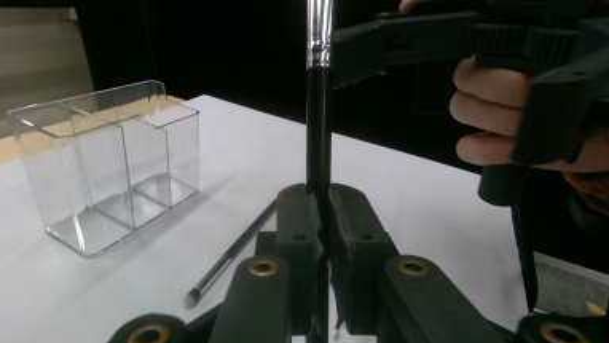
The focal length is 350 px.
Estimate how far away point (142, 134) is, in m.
0.259
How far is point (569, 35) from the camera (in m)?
0.139
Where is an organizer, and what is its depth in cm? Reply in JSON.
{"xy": [107, 141], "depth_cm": 23.4}
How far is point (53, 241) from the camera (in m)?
0.270
